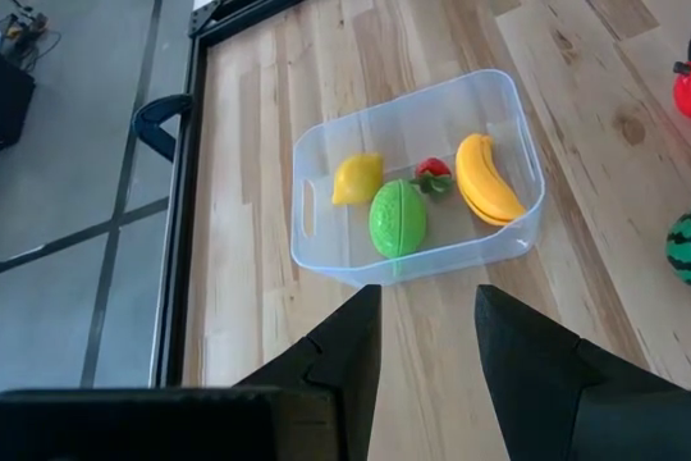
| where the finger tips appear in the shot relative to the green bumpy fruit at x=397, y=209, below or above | below |
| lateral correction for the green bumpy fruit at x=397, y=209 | left |
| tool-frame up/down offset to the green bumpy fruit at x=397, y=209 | 0.04 m down |
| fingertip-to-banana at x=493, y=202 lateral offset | 0.06 m right |
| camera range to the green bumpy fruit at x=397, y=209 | 0.34 m |
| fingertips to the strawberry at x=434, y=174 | 0.29 m |
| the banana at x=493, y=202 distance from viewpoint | 0.33 m |
